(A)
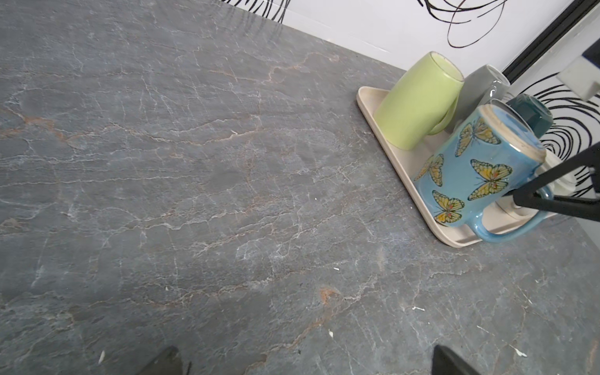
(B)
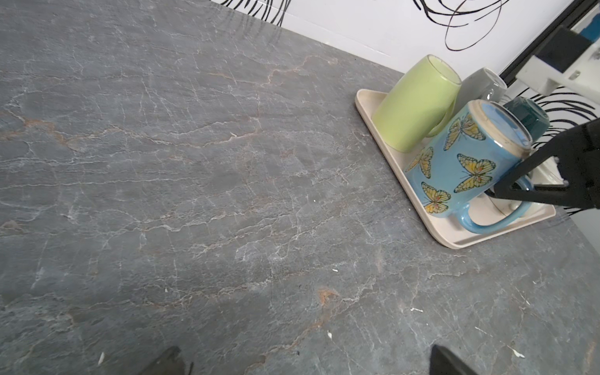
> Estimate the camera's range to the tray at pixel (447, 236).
0.33 m
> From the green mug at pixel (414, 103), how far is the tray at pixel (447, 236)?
0.17 m
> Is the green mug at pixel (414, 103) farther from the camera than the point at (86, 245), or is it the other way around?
the green mug at pixel (414, 103)
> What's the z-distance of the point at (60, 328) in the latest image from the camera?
0.15 m
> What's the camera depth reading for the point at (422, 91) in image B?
0.34 m
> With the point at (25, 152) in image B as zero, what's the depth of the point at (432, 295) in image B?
0.07 m
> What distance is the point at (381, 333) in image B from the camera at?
0.22 m
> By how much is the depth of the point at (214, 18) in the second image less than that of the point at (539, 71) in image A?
0.27 m
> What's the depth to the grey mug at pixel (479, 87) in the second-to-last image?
0.44 m
